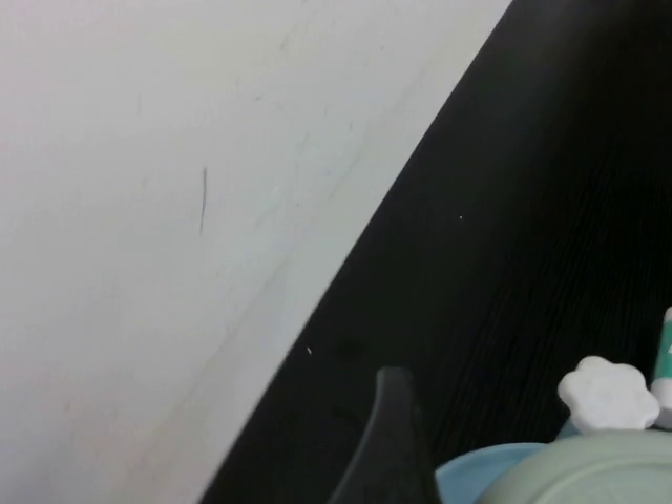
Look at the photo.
1. in the picture how much farther away pixel (x=348, y=301) is than pixel (x=214, y=22)
I need it in cm.
I'd say 20.3 cm.
2. Between pixel (x=559, y=181) and the white flower cap at (x=608, y=394), which is further from where the shot was taken?
Looks like pixel (x=559, y=181).
3. What is the Euclidean distance between pixel (x=348, y=301) and pixel (x=534, y=114) (cm)?
They're about 25.5 cm apart.
